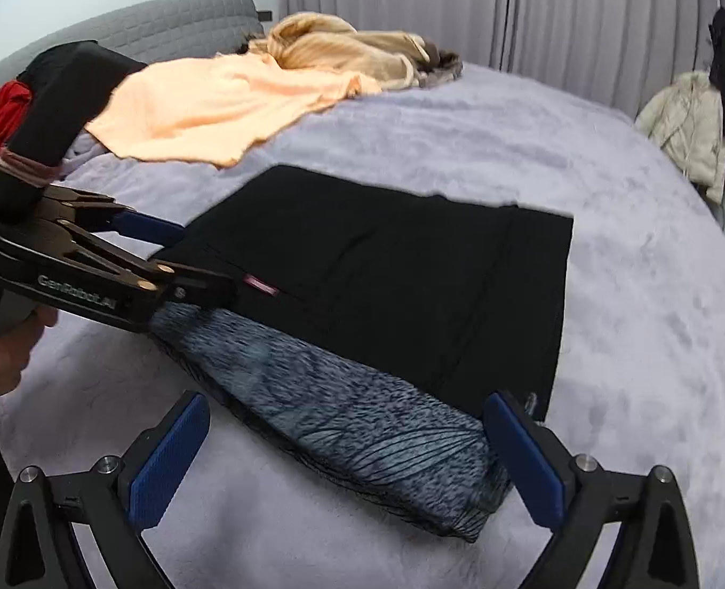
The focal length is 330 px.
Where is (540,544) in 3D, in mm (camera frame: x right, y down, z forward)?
(96, 129, 115)

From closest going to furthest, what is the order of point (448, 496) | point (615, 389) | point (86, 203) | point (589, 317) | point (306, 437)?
point (448, 496)
point (306, 437)
point (86, 203)
point (615, 389)
point (589, 317)

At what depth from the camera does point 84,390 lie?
0.175 m

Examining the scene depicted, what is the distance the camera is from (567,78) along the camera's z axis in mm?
1165

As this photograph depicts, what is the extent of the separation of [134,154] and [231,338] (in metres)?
0.591

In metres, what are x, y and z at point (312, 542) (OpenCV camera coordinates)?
(-0.023, 0.123, 0.127)

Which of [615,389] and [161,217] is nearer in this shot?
[615,389]

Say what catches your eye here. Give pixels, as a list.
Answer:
- pants (407, 278)
- grey headboard (140, 32)

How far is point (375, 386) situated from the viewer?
0.132 metres

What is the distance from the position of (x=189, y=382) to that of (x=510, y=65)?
74.30 inches

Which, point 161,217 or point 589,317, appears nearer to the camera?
point 589,317

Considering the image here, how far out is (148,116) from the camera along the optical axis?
0.524m

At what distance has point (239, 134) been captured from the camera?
1.542 ft

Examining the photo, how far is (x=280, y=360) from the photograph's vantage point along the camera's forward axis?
0.144 meters

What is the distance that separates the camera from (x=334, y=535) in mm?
130

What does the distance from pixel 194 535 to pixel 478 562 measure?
14.8 cm

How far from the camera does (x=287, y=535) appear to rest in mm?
129

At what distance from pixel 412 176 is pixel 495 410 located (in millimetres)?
319
